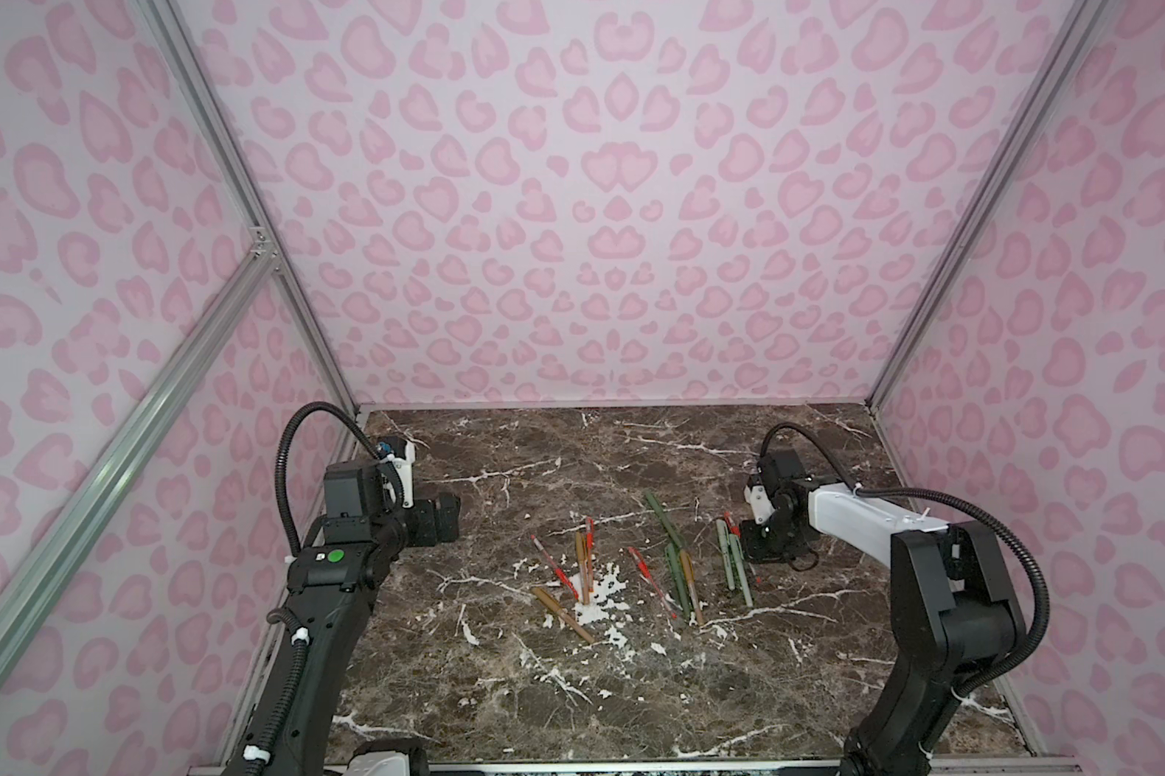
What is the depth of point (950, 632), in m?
0.496
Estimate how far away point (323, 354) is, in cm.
112.0
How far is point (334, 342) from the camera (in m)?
1.137
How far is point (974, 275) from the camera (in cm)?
96.2
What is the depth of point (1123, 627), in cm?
71.5
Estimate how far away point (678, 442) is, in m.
1.164
